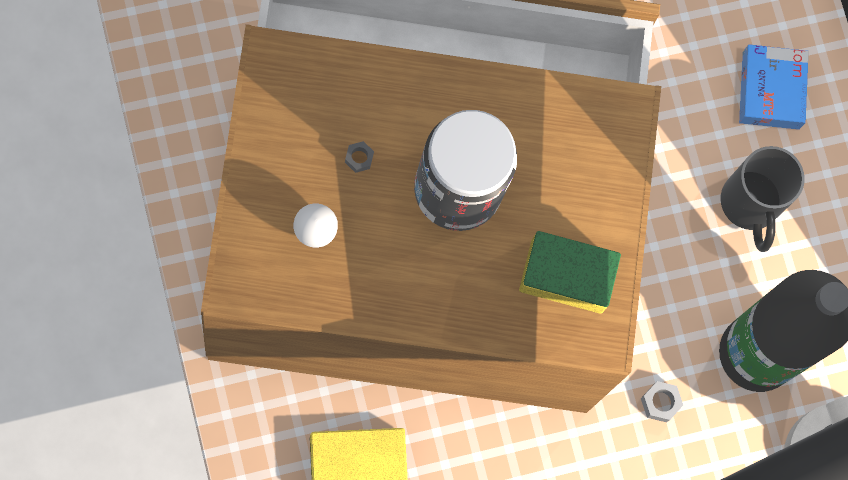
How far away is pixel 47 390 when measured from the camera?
121.41 inches

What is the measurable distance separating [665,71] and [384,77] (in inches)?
17.03

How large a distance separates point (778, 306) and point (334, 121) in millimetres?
478

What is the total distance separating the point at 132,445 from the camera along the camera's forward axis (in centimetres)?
307.6

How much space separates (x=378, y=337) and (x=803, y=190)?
60.0 centimetres

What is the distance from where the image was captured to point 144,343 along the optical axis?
122.50 inches

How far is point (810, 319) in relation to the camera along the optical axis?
6.689 ft

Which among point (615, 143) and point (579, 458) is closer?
point (615, 143)

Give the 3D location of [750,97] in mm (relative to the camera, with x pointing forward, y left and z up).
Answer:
(2346, -367, 160)

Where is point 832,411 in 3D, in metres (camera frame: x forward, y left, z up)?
(2.116, -0.415, -0.174)

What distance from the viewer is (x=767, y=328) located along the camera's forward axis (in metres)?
2.10

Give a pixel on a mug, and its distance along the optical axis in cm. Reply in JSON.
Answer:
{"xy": [762, 192], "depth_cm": 234.8}

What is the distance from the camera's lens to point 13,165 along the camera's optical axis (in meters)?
3.16

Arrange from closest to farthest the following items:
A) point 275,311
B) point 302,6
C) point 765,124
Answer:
point 275,311 → point 302,6 → point 765,124

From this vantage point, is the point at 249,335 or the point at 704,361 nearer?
the point at 249,335

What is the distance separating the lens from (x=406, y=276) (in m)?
2.04

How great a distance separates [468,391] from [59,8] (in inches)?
49.78

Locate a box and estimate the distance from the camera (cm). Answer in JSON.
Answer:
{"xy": [774, 87], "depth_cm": 235.1}

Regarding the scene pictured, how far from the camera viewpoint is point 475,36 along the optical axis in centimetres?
222.6
